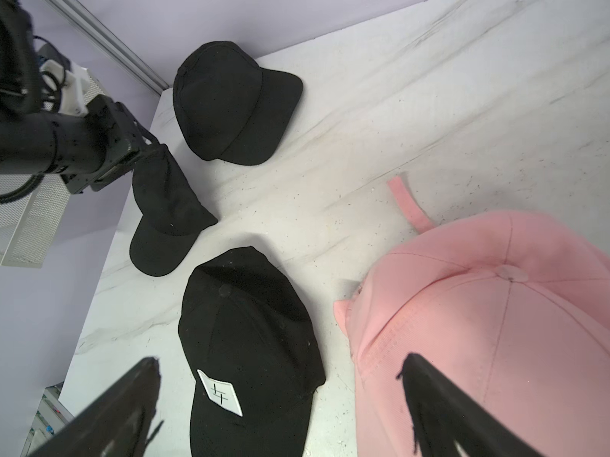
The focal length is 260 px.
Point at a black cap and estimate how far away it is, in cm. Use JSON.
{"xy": [235, 100], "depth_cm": 42.7}
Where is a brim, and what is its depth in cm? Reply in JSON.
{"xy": [255, 143], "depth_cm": 43.6}
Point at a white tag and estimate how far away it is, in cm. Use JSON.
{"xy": [219, 391], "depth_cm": 28.6}
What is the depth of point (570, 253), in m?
0.149
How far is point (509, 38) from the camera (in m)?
0.304
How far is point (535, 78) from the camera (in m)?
0.278
